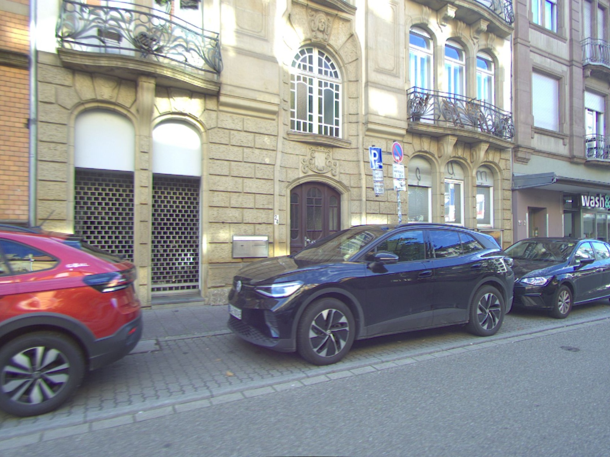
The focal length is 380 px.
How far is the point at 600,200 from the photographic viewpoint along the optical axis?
13920mm

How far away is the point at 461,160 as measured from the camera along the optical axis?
1143 centimetres

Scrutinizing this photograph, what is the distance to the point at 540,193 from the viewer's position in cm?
1304

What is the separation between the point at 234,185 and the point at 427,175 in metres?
5.95

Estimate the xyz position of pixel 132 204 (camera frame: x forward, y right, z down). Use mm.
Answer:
(6964, -3165, -421)

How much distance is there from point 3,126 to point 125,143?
179 centimetres

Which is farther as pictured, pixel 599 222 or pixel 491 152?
pixel 599 222

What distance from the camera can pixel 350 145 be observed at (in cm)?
946

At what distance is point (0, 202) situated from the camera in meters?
6.06

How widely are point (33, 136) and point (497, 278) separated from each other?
7768 millimetres

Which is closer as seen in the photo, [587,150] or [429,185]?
[429,185]

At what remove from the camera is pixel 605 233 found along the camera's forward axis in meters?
16.0

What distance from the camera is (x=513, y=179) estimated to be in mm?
12302

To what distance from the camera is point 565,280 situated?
7.01m

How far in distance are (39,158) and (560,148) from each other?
1602 cm

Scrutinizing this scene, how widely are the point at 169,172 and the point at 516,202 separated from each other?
35.3 feet

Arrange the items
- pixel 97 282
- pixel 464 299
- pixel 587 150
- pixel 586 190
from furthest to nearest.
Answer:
1. pixel 587 150
2. pixel 586 190
3. pixel 464 299
4. pixel 97 282

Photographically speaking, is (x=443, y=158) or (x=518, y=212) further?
(x=518, y=212)

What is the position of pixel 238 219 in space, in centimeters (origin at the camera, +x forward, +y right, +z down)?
(791, -140, -19)

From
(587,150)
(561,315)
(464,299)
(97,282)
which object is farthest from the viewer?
(587,150)

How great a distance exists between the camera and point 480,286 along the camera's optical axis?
17.9 feet

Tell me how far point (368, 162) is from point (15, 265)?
5.87 metres

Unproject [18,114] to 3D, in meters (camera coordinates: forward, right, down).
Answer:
(6.18, -4.64, -1.78)
